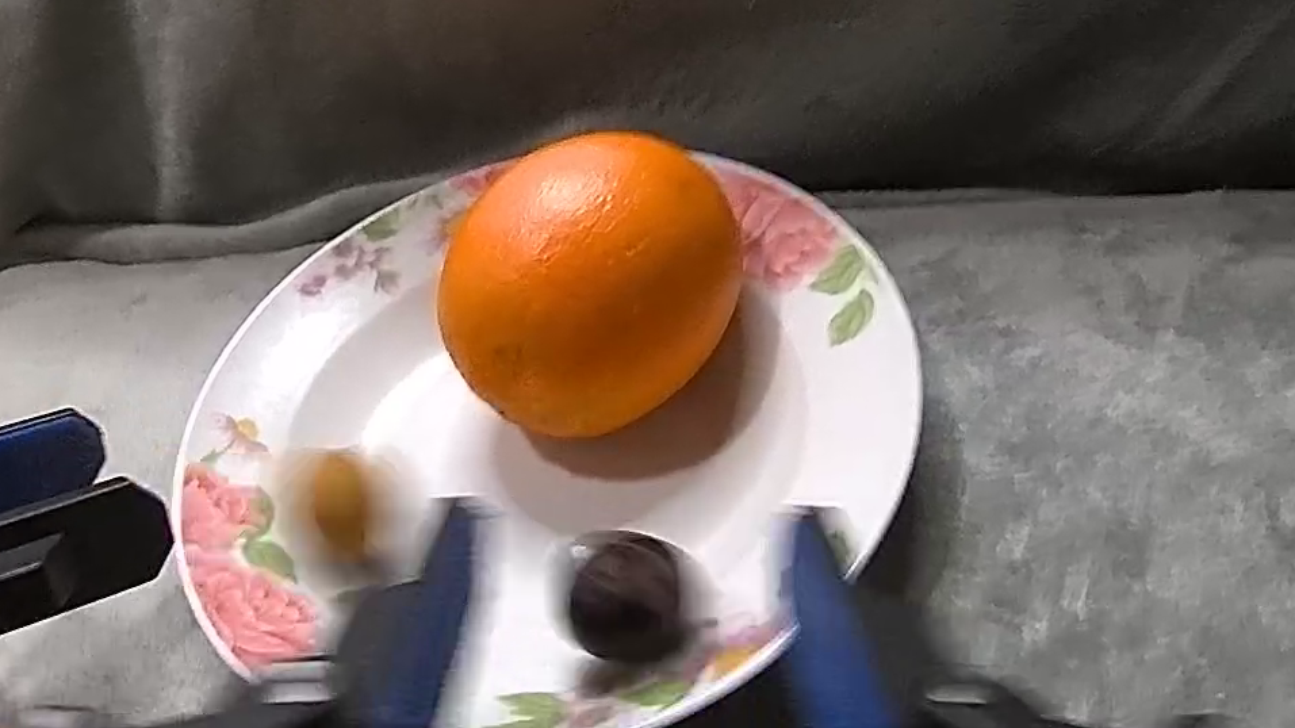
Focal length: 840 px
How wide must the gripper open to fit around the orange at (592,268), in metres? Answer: 0.062 m
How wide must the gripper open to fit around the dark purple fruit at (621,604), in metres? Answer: 0.020 m
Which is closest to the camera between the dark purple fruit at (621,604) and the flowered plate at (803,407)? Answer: The dark purple fruit
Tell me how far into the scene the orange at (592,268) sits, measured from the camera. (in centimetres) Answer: 16.9 cm
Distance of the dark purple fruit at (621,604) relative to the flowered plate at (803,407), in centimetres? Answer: 6.9 cm
